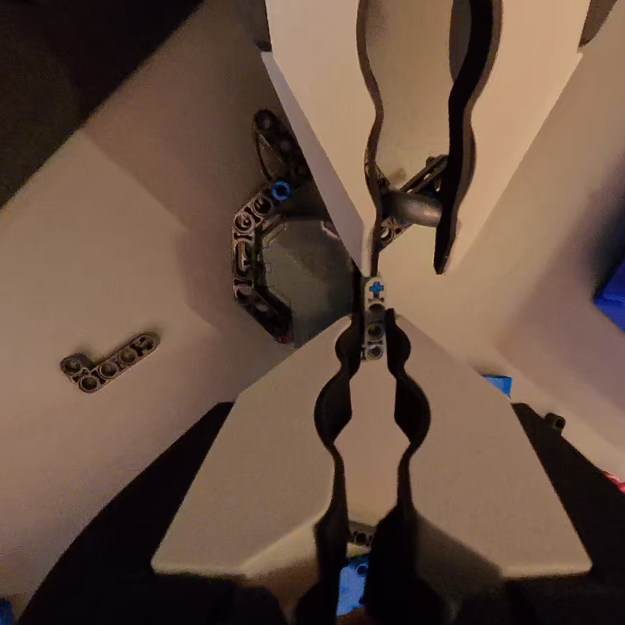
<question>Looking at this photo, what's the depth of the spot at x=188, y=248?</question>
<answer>Around 183mm.</answer>
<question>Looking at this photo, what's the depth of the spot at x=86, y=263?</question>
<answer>Around 177mm.</answer>
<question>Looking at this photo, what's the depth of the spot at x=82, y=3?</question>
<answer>Around 158mm.</answer>
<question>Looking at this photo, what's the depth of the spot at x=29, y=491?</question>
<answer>Around 178mm.</answer>
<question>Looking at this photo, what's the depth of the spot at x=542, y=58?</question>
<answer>Around 98mm.</answer>
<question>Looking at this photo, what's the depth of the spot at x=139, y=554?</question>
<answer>Around 65mm.</answer>
